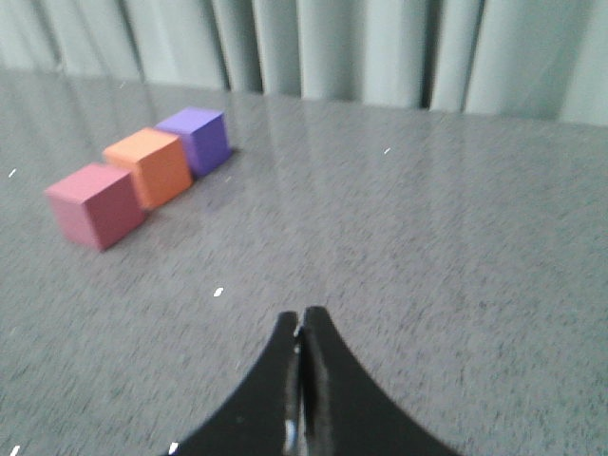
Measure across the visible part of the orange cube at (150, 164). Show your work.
Physical size ~ 8.5 cm
Opposite edges: (135, 134), (169, 200)
Apparent size = sqrt((169 - 135)**2 + (200 - 134)**2) = 74 px
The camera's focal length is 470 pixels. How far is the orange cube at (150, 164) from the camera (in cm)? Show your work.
Depth = focal length * physical size / apparent size = 470 * 8.5 / 74 = 54.0 cm
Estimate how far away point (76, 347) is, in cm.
36.5
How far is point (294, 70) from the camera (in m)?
0.80
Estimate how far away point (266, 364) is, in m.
0.09
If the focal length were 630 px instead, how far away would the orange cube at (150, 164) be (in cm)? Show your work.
Depth = focal length * physical size / apparent size = 630 * 8.5 / 74 = 72.4 cm
